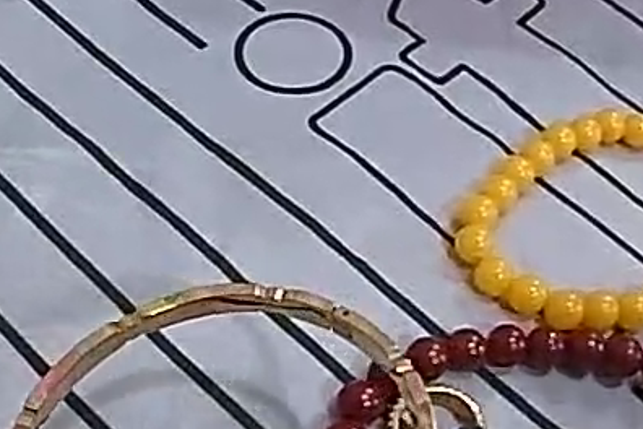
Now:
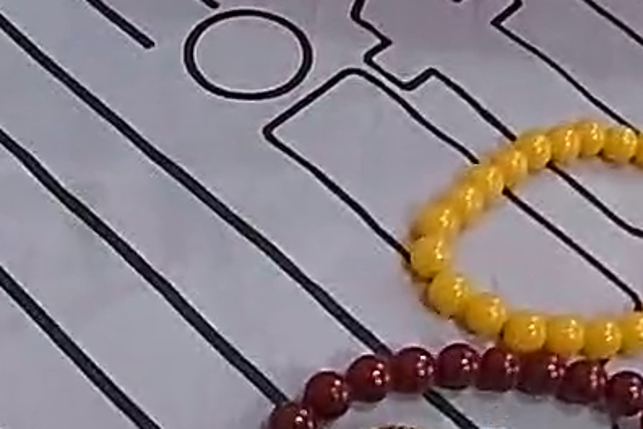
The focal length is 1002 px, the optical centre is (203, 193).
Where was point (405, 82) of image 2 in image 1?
[438, 77]
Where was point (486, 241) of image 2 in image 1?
[521, 225]
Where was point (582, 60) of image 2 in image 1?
[602, 55]
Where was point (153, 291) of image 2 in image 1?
[211, 265]
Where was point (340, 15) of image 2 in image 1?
[377, 16]
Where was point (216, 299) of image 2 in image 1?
[268, 272]
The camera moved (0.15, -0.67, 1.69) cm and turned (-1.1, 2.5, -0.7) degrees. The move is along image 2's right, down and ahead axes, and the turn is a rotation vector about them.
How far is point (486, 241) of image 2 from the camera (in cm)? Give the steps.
Same point in image 1: (521, 225)
Lens distortion: too large to triangulate
Depth: about 18.0 cm
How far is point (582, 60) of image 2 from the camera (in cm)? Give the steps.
Same point in image 1: (602, 55)
Lens distortion: too large to triangulate
Depth: about 21.4 cm
